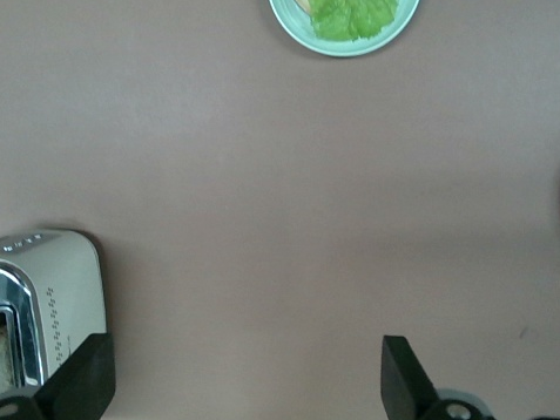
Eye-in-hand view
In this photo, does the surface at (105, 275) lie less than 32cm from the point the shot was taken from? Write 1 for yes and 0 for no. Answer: 0
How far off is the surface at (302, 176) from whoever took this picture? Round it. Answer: 63cm
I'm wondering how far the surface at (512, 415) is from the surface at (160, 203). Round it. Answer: 60cm
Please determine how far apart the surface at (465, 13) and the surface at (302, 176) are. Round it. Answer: 30cm
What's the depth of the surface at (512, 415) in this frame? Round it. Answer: 68cm
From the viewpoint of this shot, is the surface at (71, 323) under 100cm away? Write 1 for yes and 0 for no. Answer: 1
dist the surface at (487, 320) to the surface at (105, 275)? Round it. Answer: 56cm
